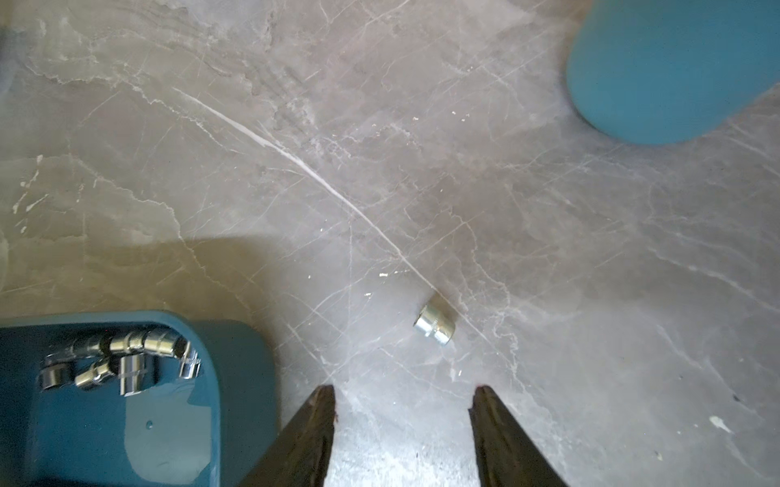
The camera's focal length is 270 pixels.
Where should a robot be, left or right of the blue vase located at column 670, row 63, to pull it away from the side edge of the picture it's nearest?
Answer:
left
If the blue vase were moved to the other side of the silver socket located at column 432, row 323, which way would it travel in the picture, right or left?
Answer:
left
